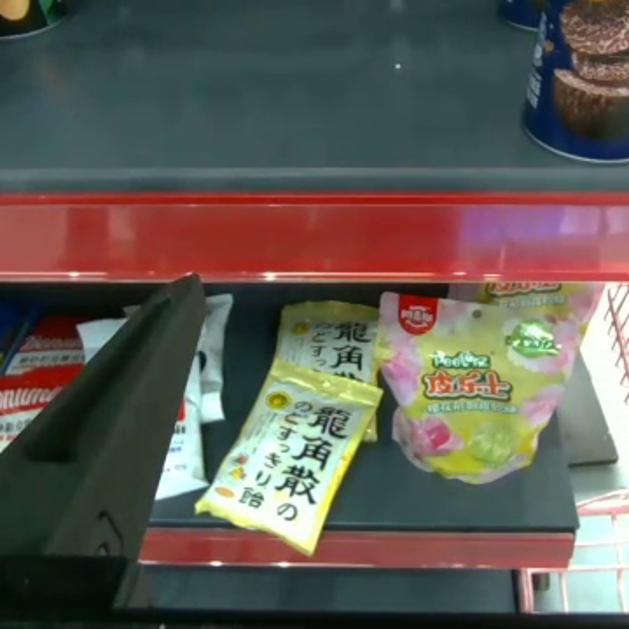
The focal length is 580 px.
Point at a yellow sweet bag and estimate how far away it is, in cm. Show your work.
Pixel: (301, 446)
Endpoints: (255, 528), (322, 374)
Apparent size = √((322 - 255)² + (528 - 374)²) = 168 px
True size ≈ 18.0 cm
Distance = focal length × true size / apparent size = 580 × 18.0 / 168 = 62.1 cm
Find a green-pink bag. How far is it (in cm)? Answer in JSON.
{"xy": [483, 374], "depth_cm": 51.1}
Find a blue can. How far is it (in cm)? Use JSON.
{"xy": [615, 72], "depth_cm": 21.8}
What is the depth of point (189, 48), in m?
0.340
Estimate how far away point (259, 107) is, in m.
0.287
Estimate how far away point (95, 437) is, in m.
0.080
